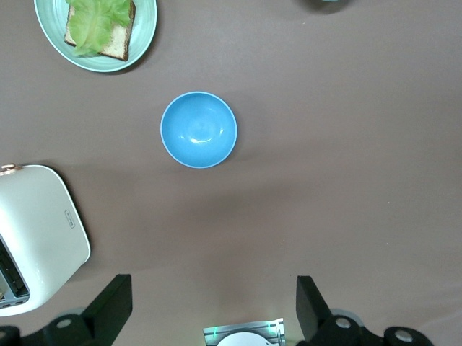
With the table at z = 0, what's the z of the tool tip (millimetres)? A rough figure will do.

The tips are 402 millimeters up.

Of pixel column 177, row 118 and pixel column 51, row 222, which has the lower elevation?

Pixel column 177, row 118 is lower.

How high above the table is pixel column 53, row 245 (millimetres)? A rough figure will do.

Its height is 108 millimeters.

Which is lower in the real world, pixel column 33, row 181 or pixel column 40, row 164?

Pixel column 40, row 164 is lower.

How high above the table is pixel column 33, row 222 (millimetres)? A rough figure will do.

It's 126 millimeters up.

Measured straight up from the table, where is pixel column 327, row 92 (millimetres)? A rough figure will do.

It's 0 millimeters up.

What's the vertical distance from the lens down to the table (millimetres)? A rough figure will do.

It's 542 millimeters up.

